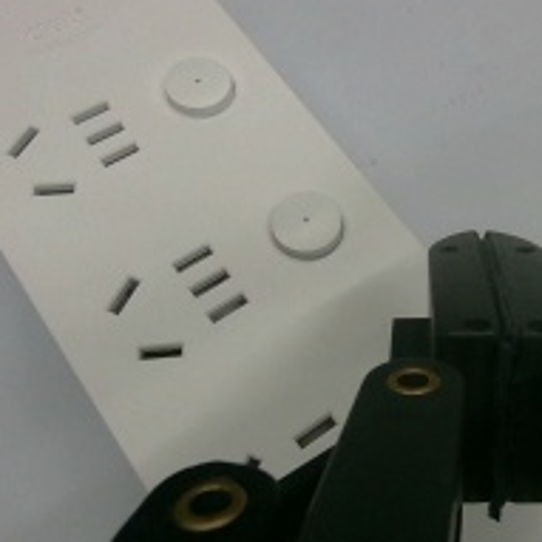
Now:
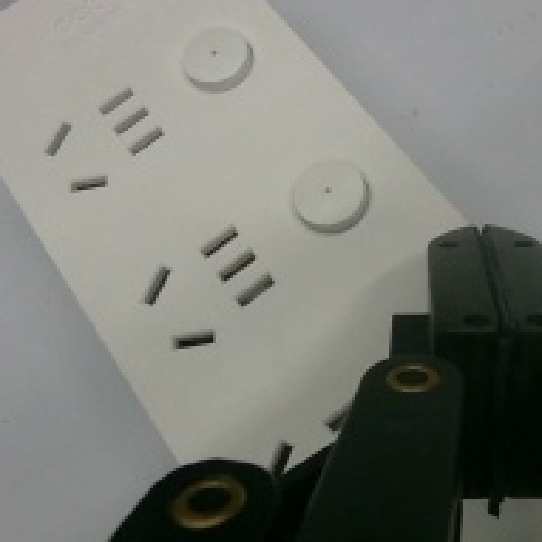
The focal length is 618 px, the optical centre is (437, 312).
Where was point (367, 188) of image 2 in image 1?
[343, 222]
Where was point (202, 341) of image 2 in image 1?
[170, 354]
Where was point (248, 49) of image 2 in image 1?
[231, 82]
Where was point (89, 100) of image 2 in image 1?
[60, 109]
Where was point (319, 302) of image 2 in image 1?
[291, 323]
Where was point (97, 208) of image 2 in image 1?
[62, 214]
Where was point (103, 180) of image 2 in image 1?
[71, 187]
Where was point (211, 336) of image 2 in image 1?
[179, 349]
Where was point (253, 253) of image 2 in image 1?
[227, 272]
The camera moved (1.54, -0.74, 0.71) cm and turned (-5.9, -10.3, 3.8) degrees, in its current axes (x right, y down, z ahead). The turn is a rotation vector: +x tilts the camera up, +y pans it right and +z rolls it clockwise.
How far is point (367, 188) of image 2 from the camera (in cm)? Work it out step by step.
In image 1: (343, 222)
Lens distortion: small
With the camera's turn undone = (343, 222) rotated by (5.9, 10.3, -3.8) degrees = (446, 160)
Shift in x = 446 - 367 = 79 px
Pixels from centre = 446 - 437 = 9 px
Depth = (focal length * move right - pixels from centre * move ahead) / shift = (618 * 1.54 - 9 * 0.71) / 79 = (951.72 - 6.39) / 79 = 945.33 / 79 = 12.0 cm
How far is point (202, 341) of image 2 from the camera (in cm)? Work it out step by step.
In image 1: (170, 354)
Lens distortion: small
With the camera's turn undone = (170, 354) rotated by (5.9, 10.3, -3.8) degrees = (295, 303)
Shift in x = 295 - 202 = 93 px
Pixels from centre = 295 - 437 = -142 px
Depth = (focal length * move right - pixels from centre * move ahead) / shift = (618 * 1.54 - (-142) * 0.71) / 93 = (951.72 - (-100.82)) / 93 = 1052.54 / 93 = 11.3 cm
